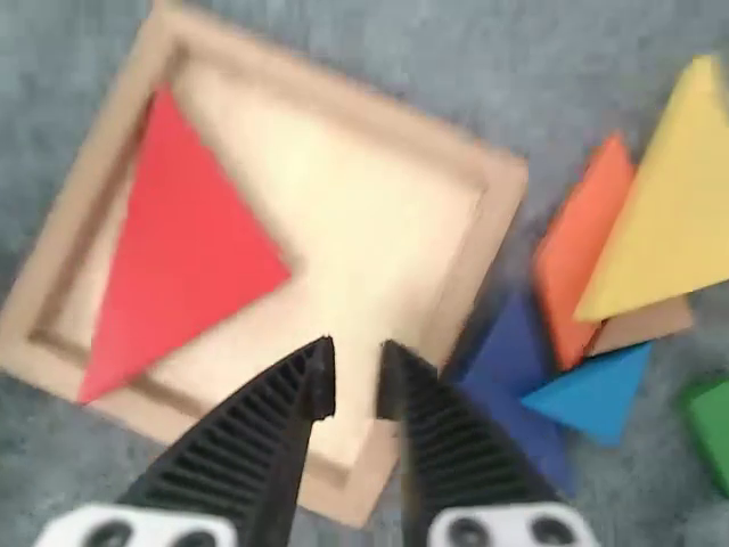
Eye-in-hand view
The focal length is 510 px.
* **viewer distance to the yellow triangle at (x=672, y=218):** 151 millimeters
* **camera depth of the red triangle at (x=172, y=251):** 158 millimeters
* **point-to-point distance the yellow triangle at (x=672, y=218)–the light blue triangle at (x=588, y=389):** 56 millimeters
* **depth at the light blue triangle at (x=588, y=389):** 154 millimeters
